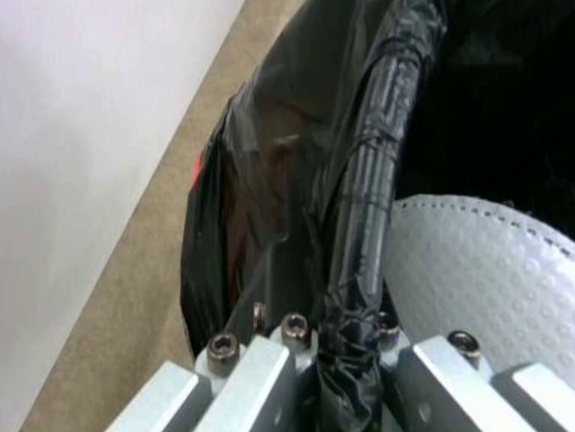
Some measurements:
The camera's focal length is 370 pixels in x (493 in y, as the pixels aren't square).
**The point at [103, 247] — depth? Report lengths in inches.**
Roughly 20.8 inches.

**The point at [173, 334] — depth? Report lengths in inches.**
Roughly 21.8 inches.

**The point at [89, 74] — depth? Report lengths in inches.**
Roughly 16.4 inches.

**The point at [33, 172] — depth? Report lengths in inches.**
Roughly 14.0 inches.

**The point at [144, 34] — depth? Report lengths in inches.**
Roughly 20.7 inches.

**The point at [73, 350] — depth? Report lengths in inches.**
Roughly 20.0 inches.

